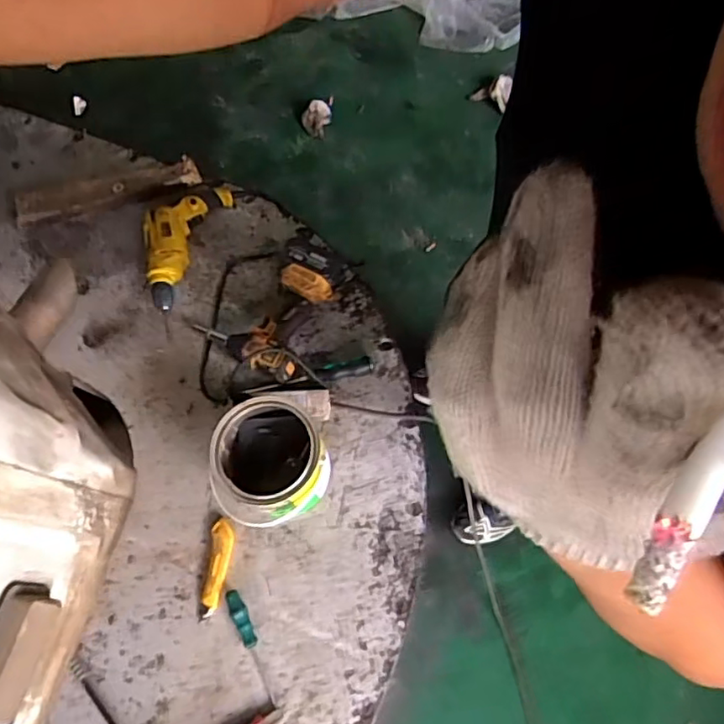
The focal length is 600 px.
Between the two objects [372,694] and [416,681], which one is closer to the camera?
[372,694]

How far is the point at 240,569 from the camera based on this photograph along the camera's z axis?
93.1 cm

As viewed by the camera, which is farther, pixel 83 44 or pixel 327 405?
pixel 327 405

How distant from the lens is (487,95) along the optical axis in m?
1.902

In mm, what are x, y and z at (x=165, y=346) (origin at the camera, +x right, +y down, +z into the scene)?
(-358, -28, 1083)

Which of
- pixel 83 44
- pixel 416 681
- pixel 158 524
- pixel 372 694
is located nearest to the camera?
pixel 83 44

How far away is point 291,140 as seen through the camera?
6.217 ft

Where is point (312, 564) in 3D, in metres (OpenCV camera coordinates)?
(-0.078, 0.317, 0.932)

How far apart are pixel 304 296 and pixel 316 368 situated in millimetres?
130

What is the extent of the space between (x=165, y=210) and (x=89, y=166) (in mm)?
309

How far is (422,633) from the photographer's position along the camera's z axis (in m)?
1.392

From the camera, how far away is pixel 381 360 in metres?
1.055

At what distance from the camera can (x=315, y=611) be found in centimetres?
90.8

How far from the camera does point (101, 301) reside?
113.8 centimetres

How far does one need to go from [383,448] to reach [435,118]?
136.6 cm

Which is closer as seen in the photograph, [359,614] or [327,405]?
[359,614]

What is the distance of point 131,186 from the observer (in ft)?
3.955

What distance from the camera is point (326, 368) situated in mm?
1041

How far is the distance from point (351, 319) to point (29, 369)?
0.667 metres

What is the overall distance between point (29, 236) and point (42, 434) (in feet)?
3.006

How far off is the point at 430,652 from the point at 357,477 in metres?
0.637

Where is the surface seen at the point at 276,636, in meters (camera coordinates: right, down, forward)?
(-0.129, 0.413, 0.899)

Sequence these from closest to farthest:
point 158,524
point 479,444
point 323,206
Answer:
point 479,444, point 158,524, point 323,206
